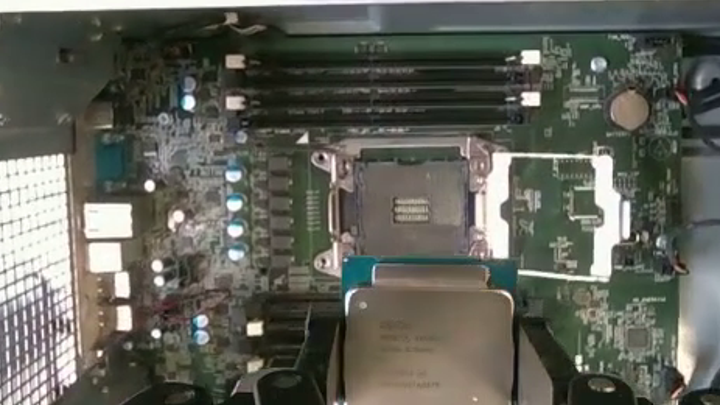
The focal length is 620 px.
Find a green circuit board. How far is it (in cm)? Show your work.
Pixel: (557, 103)
Edges: (152, 212), (678, 217)
Apparent span = √((678 − 152)² + (217 − 212)²) = 526 px
Physical span ≈ 27.8 cm
Distance from the camera = focal length × physical span / apparent span = 620 × 27.8 / 526 = 32.8 cm
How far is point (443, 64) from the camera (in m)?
0.318
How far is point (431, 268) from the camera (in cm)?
16.3
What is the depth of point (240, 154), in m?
0.324
